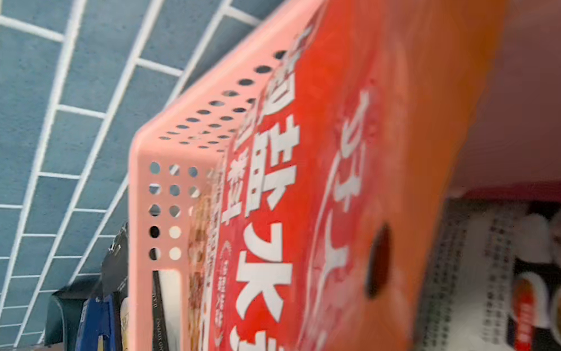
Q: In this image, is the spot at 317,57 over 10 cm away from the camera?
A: yes
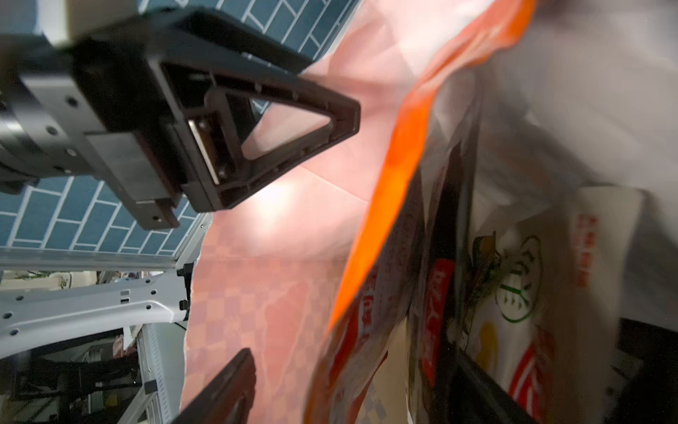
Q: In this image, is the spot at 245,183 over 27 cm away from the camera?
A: no
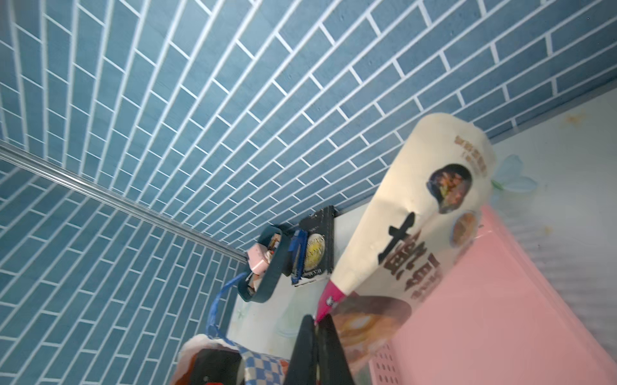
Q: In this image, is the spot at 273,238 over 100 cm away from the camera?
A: no
